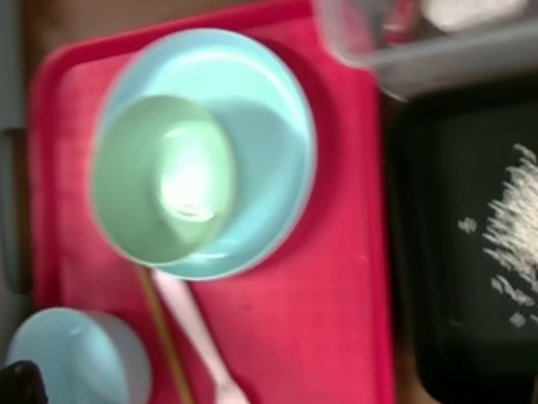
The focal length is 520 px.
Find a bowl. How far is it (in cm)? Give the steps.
Location: (165, 155)
Edges: (162, 95), (162, 264)
Size in pixels = 264 − 95 = 169 px
Real size ≈ 12.1 cm
Distance = focal length × real size / size in pixels = 520 × 12.1 / 169 = 37.2 cm
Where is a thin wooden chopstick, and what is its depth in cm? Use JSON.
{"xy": [157, 311], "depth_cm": 41.2}
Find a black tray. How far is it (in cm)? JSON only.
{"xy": [458, 131], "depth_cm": 33.5}
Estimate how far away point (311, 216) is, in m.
0.370
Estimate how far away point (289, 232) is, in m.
0.375
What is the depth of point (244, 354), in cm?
38.7
